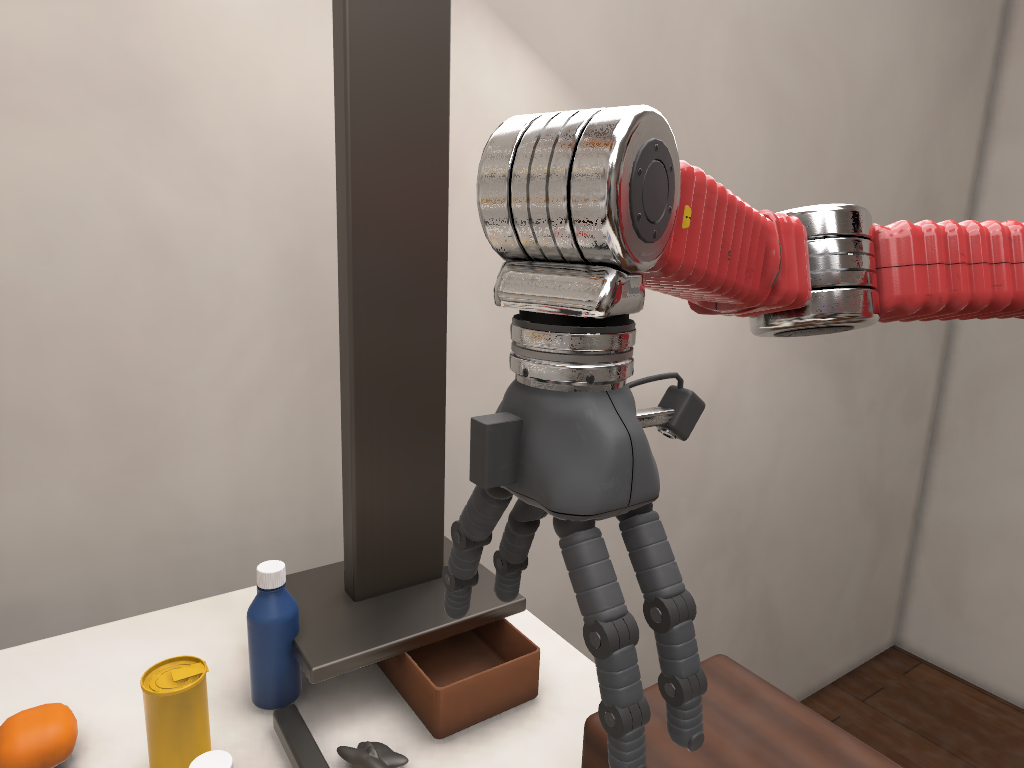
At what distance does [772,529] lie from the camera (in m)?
1.75

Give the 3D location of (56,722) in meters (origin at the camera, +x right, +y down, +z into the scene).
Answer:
(-0.355, 0.264, 0.535)

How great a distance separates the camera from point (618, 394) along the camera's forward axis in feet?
1.04

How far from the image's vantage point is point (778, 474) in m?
1.71

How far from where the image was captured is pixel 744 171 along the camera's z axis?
4.640ft

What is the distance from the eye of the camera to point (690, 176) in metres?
0.34

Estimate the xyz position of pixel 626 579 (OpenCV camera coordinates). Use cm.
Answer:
(24.4, 41.7, 146.1)

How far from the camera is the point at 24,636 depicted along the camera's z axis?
2.755 ft

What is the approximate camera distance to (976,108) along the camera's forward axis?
1.91 m

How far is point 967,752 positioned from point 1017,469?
0.79 metres

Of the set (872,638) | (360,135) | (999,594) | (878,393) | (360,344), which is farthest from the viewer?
(872,638)

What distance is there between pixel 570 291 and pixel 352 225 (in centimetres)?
35.0

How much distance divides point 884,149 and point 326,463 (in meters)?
1.54

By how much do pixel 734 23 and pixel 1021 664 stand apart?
198.0cm

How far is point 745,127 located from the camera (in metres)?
1.39

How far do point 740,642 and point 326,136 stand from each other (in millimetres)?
1555

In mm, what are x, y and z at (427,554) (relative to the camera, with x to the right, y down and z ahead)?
(-87, 175, 705)

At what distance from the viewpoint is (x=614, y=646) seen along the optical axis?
0.29 meters

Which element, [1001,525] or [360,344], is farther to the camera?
[1001,525]

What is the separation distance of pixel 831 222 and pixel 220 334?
733mm

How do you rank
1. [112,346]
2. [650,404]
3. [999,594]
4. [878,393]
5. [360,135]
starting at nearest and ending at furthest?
[360,135], [112,346], [650,404], [878,393], [999,594]

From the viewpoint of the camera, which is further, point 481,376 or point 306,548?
point 481,376

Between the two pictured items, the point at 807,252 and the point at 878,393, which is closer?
the point at 807,252
